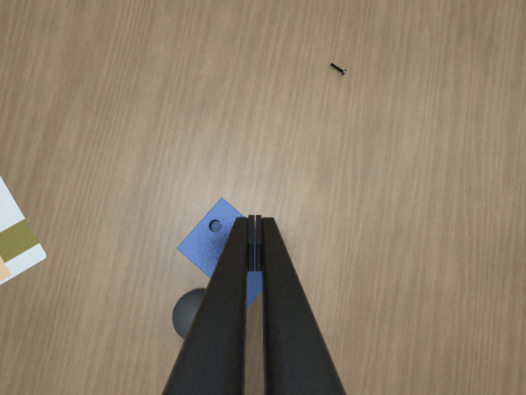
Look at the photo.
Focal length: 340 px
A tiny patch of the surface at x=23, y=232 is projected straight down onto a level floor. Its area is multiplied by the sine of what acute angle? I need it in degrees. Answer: About 90 deg
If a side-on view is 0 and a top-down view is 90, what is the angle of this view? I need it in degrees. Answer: About 82 deg
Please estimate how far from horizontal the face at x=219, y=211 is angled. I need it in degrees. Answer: About 0 deg
